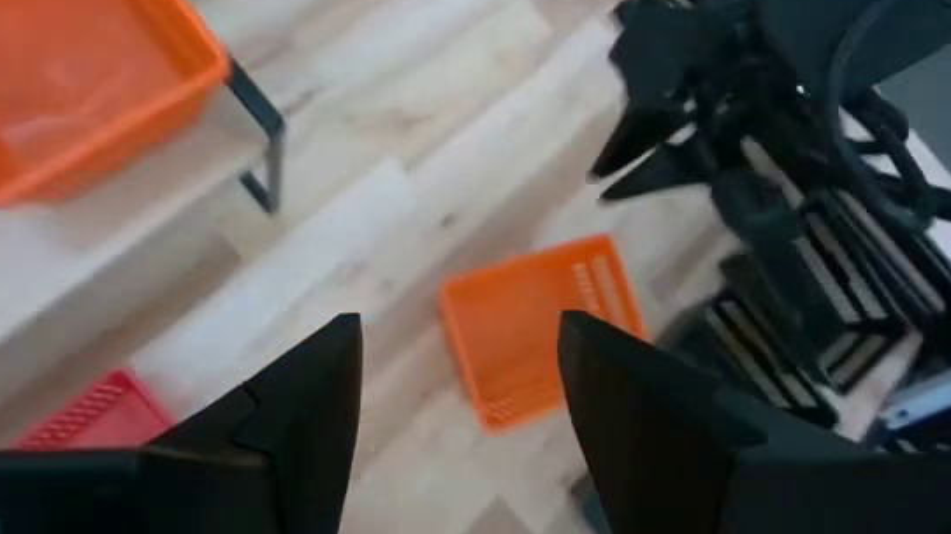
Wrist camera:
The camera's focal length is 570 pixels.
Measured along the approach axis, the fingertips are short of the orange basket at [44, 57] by 19 centimetres.
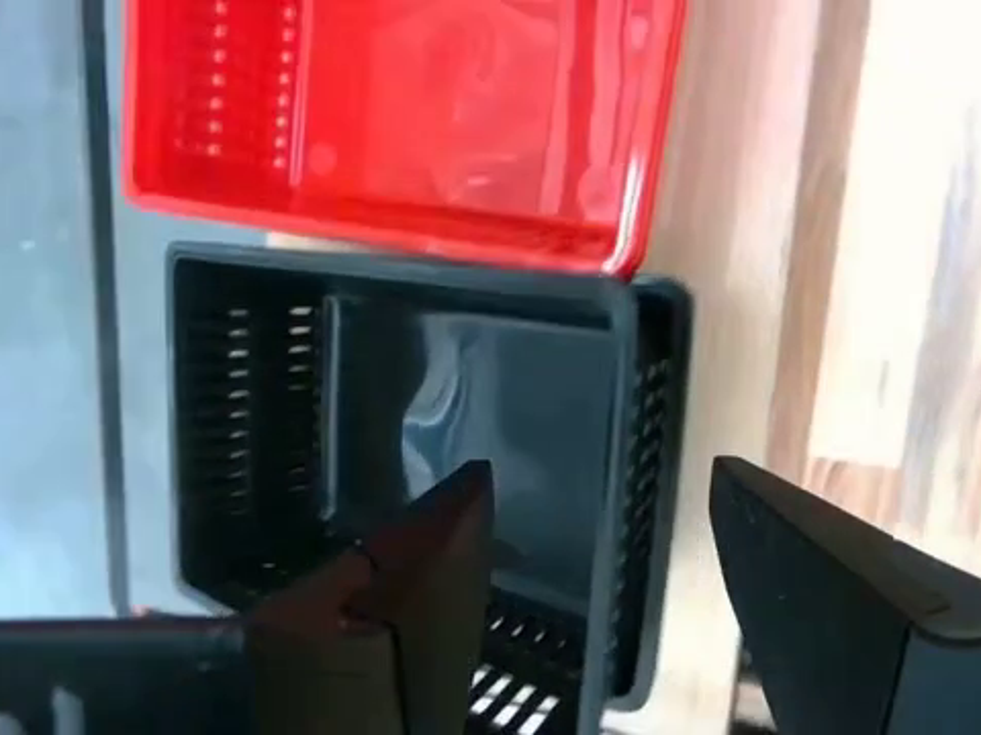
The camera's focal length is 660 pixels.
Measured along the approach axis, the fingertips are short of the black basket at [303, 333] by 13 centimetres.
